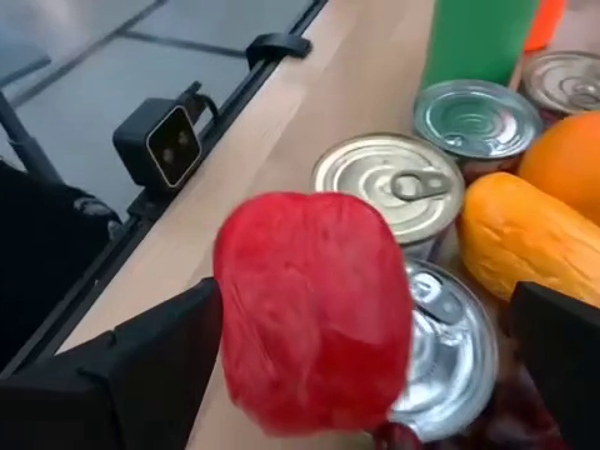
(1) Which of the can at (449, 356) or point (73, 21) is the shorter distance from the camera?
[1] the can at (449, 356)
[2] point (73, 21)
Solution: 1
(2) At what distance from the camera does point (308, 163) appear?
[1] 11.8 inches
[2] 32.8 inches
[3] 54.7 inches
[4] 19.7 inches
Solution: 1
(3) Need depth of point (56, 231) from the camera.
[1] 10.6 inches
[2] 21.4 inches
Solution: 2
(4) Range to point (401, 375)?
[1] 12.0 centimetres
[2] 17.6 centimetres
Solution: 1
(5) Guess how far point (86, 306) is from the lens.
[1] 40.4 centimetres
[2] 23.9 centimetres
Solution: 2
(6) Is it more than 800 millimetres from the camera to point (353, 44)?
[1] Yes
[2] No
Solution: 2
